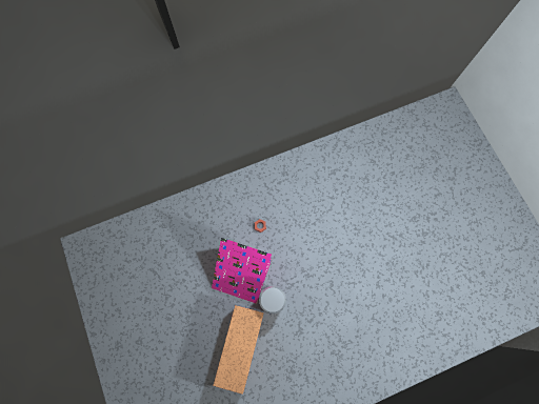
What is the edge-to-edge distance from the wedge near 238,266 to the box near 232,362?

1.8 centimetres.

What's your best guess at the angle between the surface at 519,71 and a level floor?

90 deg.

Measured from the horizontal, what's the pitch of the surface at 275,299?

0 deg.

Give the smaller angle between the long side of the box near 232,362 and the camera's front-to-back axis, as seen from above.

14 deg.

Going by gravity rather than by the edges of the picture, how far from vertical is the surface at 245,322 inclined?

90 deg.

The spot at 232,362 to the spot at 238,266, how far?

23.2 centimetres.

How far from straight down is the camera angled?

16 deg.

